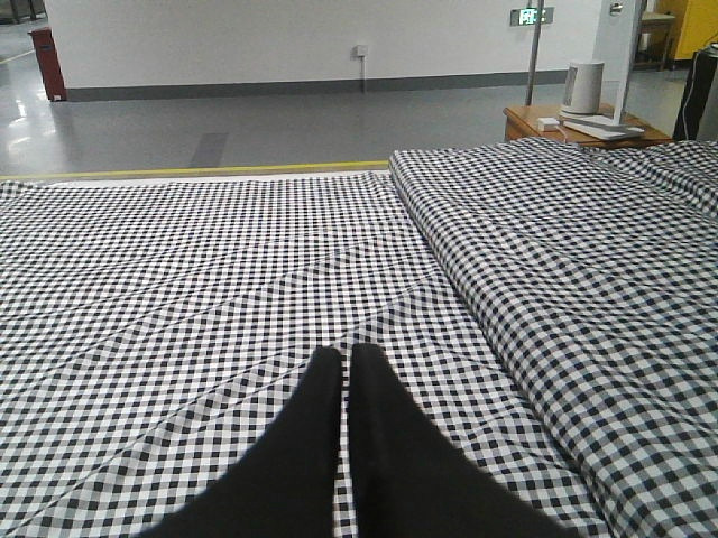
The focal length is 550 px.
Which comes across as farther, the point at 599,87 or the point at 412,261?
the point at 599,87

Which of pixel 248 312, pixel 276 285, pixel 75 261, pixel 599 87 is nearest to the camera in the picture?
pixel 248 312

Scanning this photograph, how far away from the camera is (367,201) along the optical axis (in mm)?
1352

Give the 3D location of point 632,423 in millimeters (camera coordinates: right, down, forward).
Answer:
(299, 186, 584)

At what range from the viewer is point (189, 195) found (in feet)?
4.643

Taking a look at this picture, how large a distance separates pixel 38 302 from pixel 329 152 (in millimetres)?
2551

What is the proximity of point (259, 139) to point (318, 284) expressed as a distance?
2.820 meters

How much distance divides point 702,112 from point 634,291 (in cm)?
167.0

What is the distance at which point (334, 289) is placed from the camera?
38.84 inches

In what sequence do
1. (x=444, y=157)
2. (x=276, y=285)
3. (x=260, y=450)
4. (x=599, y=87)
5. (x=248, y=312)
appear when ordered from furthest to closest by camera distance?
(x=599, y=87), (x=444, y=157), (x=276, y=285), (x=248, y=312), (x=260, y=450)

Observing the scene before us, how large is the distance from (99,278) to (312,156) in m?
2.384

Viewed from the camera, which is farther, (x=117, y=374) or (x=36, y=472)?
(x=117, y=374)

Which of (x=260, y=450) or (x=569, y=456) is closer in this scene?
(x=260, y=450)

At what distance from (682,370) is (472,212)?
511 millimetres

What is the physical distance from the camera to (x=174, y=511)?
59.6 cm

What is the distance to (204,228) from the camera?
1.235 meters

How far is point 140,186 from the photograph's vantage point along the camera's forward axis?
1478 millimetres

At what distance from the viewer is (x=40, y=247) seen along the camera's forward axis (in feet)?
3.839

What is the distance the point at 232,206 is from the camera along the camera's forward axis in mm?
1347

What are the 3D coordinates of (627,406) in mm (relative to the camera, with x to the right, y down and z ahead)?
(303, 174, 602)

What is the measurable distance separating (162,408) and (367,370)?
70.4cm

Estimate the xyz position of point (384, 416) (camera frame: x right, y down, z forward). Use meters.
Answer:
(0.006, 0.027, 0.087)

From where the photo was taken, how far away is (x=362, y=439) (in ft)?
0.296
